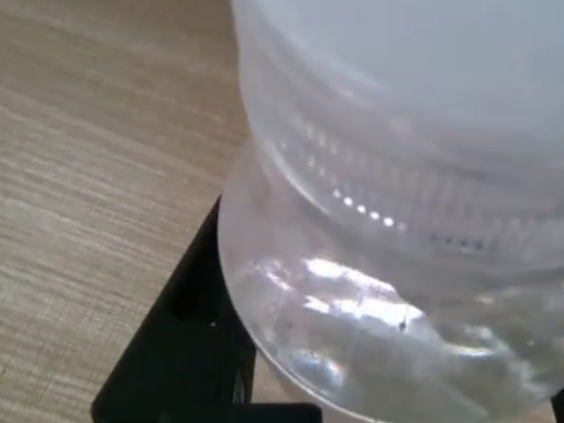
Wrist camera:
the surface at column 107, row 327-the surface at column 214, row 49 closer to camera:
the surface at column 107, row 327
the surface at column 183, row 66 range from camera:
25.4 cm
camera proximity the surface at column 31, row 316 vs the surface at column 98, row 31:
the surface at column 31, row 316
camera-to-surface at column 11, row 71 distance:
24.9 cm
the surface at column 98, row 31 / the surface at column 31, row 316 distance:
14.5 cm
the surface at column 98, row 94 depth value:
24.7 cm
